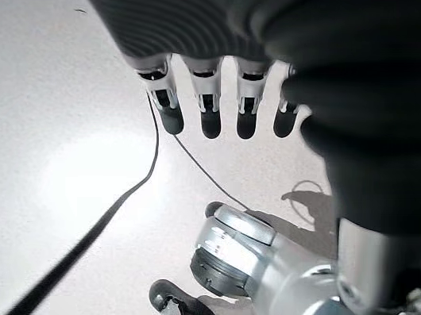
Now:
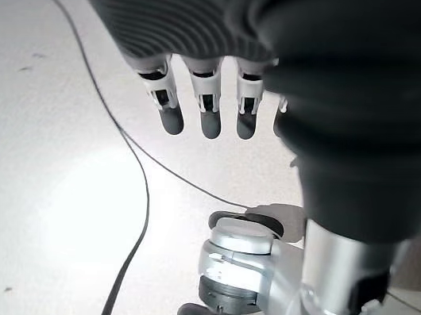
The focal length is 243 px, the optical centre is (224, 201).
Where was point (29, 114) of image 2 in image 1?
[66, 54]
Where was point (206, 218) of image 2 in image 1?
[205, 205]
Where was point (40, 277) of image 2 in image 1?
[26, 213]
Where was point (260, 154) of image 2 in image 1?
[275, 160]
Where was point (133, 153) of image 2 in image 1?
[153, 121]
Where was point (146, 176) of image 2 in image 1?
[160, 147]
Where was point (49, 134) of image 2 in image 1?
[79, 79]
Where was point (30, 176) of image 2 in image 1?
[48, 113]
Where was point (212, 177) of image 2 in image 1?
[222, 167]
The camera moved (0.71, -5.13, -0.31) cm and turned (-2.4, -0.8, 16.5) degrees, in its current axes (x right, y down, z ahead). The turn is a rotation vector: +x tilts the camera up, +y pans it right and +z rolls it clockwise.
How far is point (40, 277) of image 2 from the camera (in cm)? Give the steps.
In image 1: (26, 213)
Lens distortion: small
Corrected for the turn = (26, 213) rotated by (2.4, 0.8, -16.5) degrees = (43, 257)
Shift in y = 257 - 277 = -20 px
Pixels from centre = 257 - 201 = 56 px
Depth = (focal length * move down - pixels from centre * move ahead) / shift = (243 * (-5.13) - 56 * (-0.31)) / (-20) = (-1246.59 - (-17.36)) / (-20) = -1229.23 / (-20) = 61.5 cm
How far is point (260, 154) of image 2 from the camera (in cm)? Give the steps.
In image 1: (275, 160)
Lens distortion: small
Corrected for the turn = (275, 160) rotated by (2.4, 0.8, -16.5) degrees = (264, 136)
Shift in y = 136 - 154 = -18 px
Pixels from centre = 136 - 201 = -65 px
Depth = (focal length * move down - pixels from centre * move ahead) / shift = (243 * (-5.13) - (-65) * (-0.31)) / (-18) = (-1246.59 - 20.15) / (-18) = -1266.74 / (-18) = 70.4 cm
